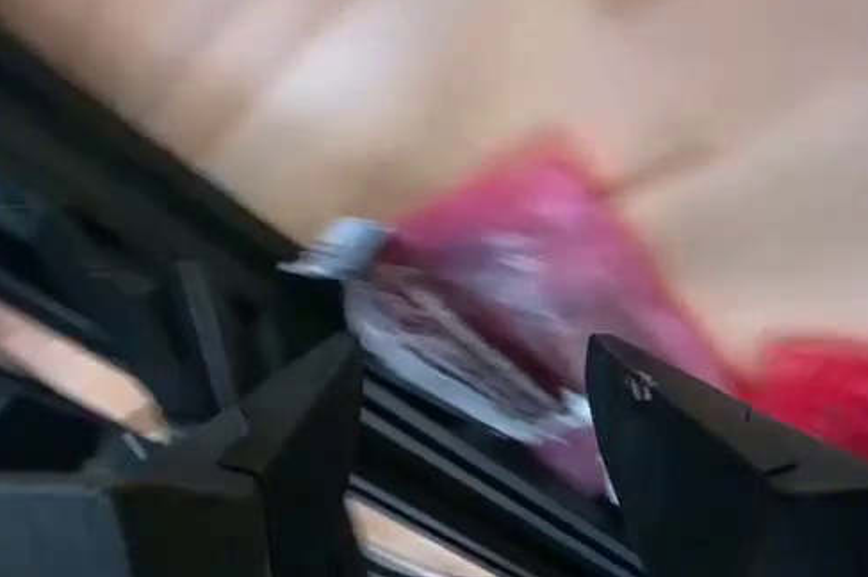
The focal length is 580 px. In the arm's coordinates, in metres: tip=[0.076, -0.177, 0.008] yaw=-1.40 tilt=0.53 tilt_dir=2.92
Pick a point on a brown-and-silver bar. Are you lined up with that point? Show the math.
Brown-and-silver bar: pixel (391, 296)
Where the gripper would land: (499, 268)
Gap right in the image ≈ -0.023 m
Gap up in the image ≈ -0.007 m
Image right, in the arm's axes = (cos(yaw), sin(yaw)) = (cos(-1.40), sin(-1.40)) = (0.170, -0.985)
Image up, in the arm's axes = (-sin(yaw), cos(yaw)) = (0.985, 0.170)
Move = gap right × image right + gap up × image up = -0.023 × (0.170, -0.985) + (-0.007) × (0.985, 0.170) = (-0.011, 0.021) m
New position = tip + move = (0.076, -0.177) + (-0.011, 0.021) = (0.065, -0.156) m
Distance to move = √((-0.011)² + 0.021²) = 0.024 m
Lined up (within 0.02 m)? 0.024 ≥ 0.02, so no
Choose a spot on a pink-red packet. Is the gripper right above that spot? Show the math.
Pink-red packet: pixel (567, 276)
Where the gripper would land: (499, 268)
Gap right in the image ≈ 0.015 m
Gap up in the image ≈ 0.000 m
Image right, in the arm's axes = (cos(yaw), sin(yaw)) = (cos(-1.40), sin(-1.40)) = (0.170, -0.985)
Image up, in the arm's axes = (-sin(yaw), cos(yaw)) = (0.985, 0.170)
Move = gap right × image right + gap up × image up = 0.015 × (0.170, -0.985) + 0.000 × (0.985, 0.170) = (0.003, -0.015) m
New position = tip + move = (0.076, -0.177) + (0.003, -0.015) = (0.079, -0.192) m
Distance to move = √(0.003² + (-0.015)²) = 0.015 m
Lined up (within 0.02 m)? 0.015 < 0.02, so yes
